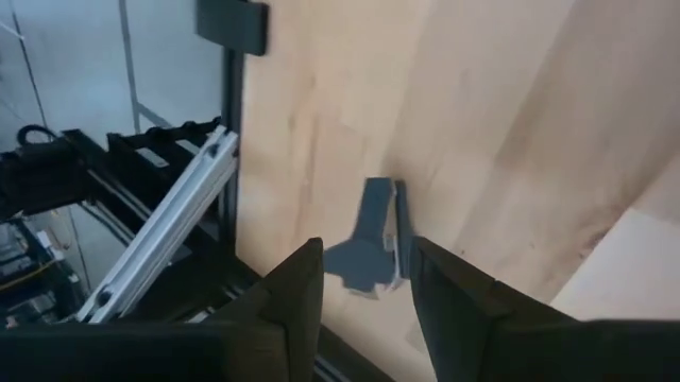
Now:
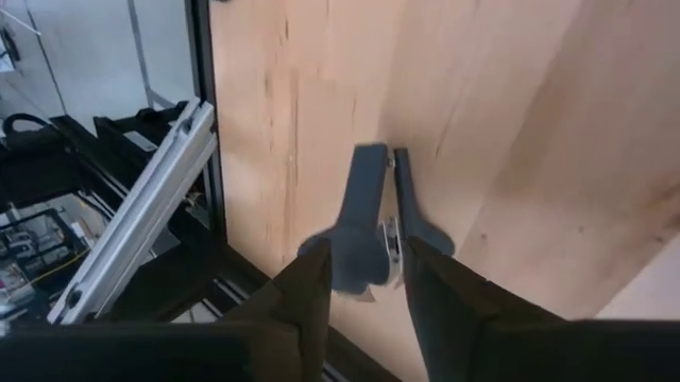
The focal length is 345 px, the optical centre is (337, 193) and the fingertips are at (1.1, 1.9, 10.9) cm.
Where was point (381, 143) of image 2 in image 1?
[387, 178]
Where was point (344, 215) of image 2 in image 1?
[359, 231]
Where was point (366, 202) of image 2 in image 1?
[377, 222]
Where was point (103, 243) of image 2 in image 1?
[133, 249]
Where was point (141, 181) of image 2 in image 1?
[170, 196]
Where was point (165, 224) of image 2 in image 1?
[187, 234]
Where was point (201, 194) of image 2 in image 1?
[213, 209]
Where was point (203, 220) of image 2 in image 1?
[213, 233]
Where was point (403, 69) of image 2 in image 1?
[405, 124]
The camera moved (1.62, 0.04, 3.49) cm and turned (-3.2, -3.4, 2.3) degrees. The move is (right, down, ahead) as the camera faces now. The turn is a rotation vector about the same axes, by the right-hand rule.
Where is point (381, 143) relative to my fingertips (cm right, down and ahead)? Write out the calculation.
Match in image 1: (387, 178)
Lens distortion: small
With the camera's turn undone = (387, 178) rotated by (3.2, 3.4, -2.3) degrees = (407, 156)
Shift in x = 407 - 381 = 26 px
Pixels from centre = 407 - 337 = 70 px
Depth = (focal length × move right - pixels from centre × move ahead) / shift = (345 × 1.62 - 70 × 3.49) / 26 = (558.9 - 244.3) / 26 = 314.6 / 26 = 12.1 cm
Right of the camera = (x - centre x) × depth / focal length = (381 - 337) × 12.1 / 345 = 1.5 cm
Down from the camera = (y - centre y) × depth / focal length = (143 - 193) × 12.1 / 345 = -1.8 cm
Offset = (right, down, depth) - fingertips = (1.5, -1.8, 12.1) - (1.1, 1.9, 10.9) = (0.4, -3.7, 1.2) cm
Is that point where the fingertips would close? no
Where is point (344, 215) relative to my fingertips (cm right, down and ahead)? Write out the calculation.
Match in image 1: (359, 231)
Lens distortion: small
With the camera's turn undone = (359, 231) rotated by (3.2, 3.4, -2.3) degrees = (381, 210)
Shift in x = 381 - 344 = 37 px
Pixels from centre = 381 - 337 = 44 px
Depth = (focal length × move right - pixels from centre × move ahead) / shift = (345 × 1.62 - 44 × 3.49) / 37 = (558.9 - 153.56) / 37 = 405.34 / 37 = 11.0 cm
Right of the camera = (x - centre x) × depth / focal length = (344 - 337) × 11.0 / 345 = 0.2 cm
Down from the camera = (y - centre y) × depth / focal length = (215 - 193) × 11.0 / 345 = 0.7 cm
Offset = (right, down, depth) - fingertips = (0.2, 0.7, 11.0) - (1.1, 1.9, 10.9) = (-0.9, -1.2, 0.1) cm
Is that point where the fingertips would close? maybe
